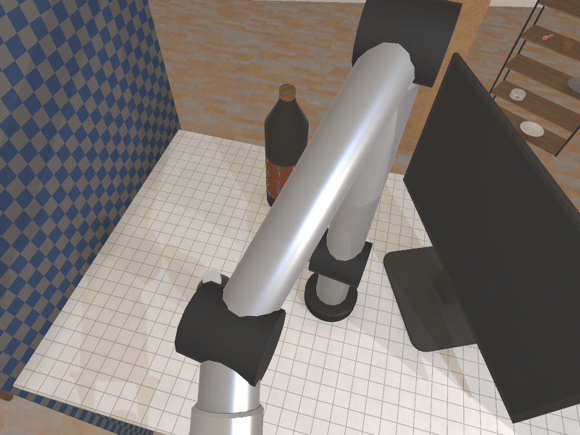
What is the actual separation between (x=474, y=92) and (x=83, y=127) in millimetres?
673

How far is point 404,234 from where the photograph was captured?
88.3 centimetres

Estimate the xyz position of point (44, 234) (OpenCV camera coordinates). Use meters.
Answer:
(-0.428, 0.030, 0.665)

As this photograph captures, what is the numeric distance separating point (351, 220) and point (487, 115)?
0.253 metres

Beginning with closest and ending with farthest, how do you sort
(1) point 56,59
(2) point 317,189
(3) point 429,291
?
1. (2) point 317,189
2. (1) point 56,59
3. (3) point 429,291

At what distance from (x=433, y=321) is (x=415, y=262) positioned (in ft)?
0.433

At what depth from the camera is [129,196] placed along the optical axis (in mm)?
901

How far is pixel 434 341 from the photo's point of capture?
2.385ft

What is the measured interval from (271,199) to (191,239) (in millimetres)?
204

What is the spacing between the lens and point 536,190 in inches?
18.97

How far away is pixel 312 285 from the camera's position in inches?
30.00

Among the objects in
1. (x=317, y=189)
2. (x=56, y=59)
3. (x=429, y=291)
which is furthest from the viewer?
(x=429, y=291)

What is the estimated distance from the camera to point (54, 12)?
0.583 metres

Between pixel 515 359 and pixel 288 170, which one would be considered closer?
pixel 515 359

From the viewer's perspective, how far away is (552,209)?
0.461 metres

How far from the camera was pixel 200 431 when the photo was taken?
1.145ft

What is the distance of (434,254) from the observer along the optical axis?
842mm

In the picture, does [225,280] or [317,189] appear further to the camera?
[225,280]

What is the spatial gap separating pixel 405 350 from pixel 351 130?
0.518 metres

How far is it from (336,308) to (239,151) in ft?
1.674

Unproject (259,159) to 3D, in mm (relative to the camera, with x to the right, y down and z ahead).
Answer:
(-82, -155, 1013)

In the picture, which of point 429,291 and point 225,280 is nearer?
point 225,280

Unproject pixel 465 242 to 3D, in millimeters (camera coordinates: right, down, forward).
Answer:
(301, 43, 652)
